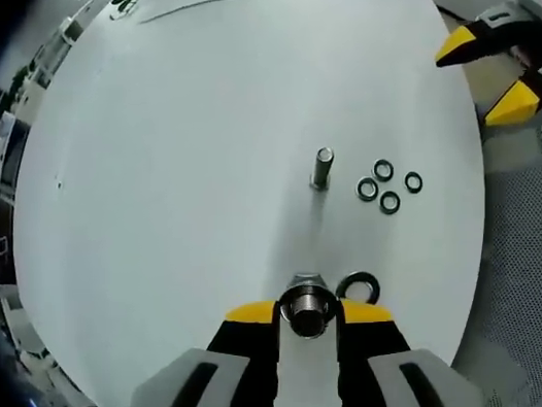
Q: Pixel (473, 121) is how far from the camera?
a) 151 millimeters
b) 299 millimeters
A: a)
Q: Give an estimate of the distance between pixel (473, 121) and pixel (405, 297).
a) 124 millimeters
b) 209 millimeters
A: b)
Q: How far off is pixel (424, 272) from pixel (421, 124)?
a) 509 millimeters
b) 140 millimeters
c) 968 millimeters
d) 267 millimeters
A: b)
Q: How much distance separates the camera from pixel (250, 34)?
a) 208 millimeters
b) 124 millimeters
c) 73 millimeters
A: a)
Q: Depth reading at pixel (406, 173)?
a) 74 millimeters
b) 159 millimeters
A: b)
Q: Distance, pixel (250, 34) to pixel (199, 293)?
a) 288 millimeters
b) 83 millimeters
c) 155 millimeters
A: a)
